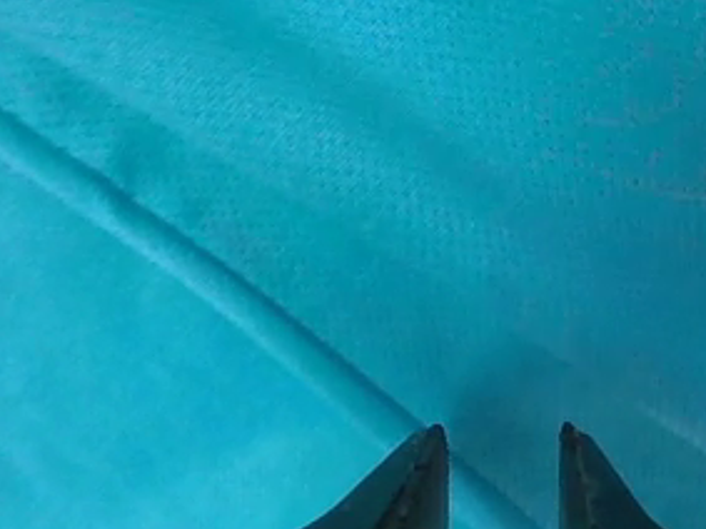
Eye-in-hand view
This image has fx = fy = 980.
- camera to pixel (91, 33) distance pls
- Depth: 145 mm.
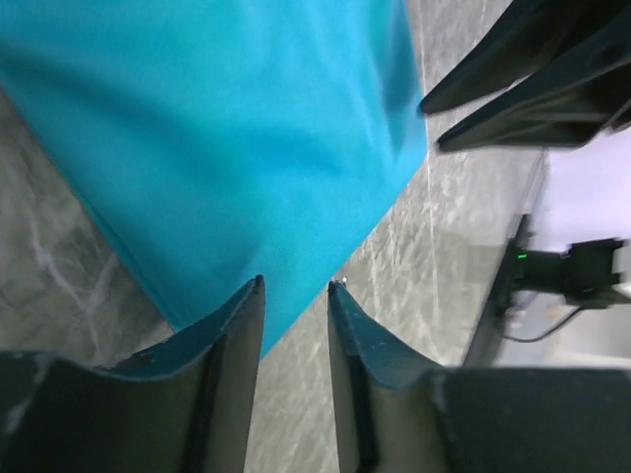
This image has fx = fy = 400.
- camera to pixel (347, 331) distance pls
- Depth: 94 mm.
